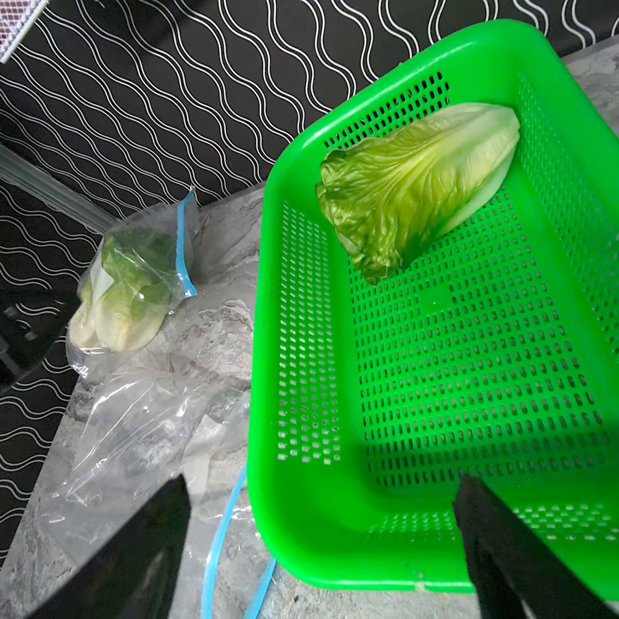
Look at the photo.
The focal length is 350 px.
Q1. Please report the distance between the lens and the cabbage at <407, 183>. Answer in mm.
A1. 264

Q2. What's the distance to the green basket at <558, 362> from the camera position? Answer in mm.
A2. 240

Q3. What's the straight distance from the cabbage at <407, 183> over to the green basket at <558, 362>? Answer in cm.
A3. 16.0

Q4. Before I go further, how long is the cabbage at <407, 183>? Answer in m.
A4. 0.163

